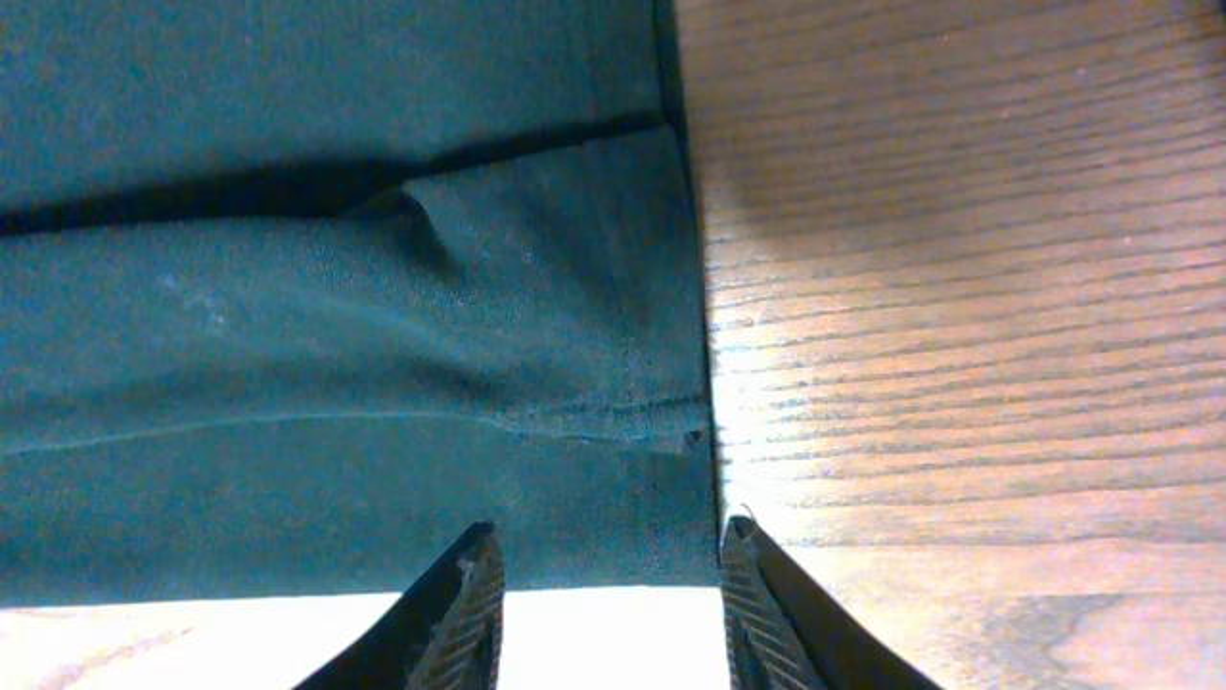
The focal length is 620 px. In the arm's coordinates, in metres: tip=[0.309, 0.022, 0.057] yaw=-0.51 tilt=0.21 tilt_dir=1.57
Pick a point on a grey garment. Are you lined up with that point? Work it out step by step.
Grey garment: pixel (303, 391)
Where the gripper would land: (635, 413)
Offset right in the picture ≈ -0.091 m
Offset up in the picture ≈ 0.002 m
Picture right, in the arm's axes = (cos(yaw), sin(yaw)) = (cos(-0.51), sin(-0.51)) = (0.873, -0.488)
Picture up, in the arm's axes = (-sin(yaw), cos(yaw)) = (0.488, 0.873)
Move = offset right × picture right + offset up × picture up = -0.091 × (0.873, -0.488) + 0.002 × (0.488, 0.873) = (-0.078, 0.046) m
Goal = tip + move = (0.309, 0.022) + (-0.078, 0.046) = (0.231, 0.068) m
Distance to move = √((-0.078)² + 0.046²) = 0.091 m
Lined up (within 0.02 m)? 0.091 ≥ 0.02, so no
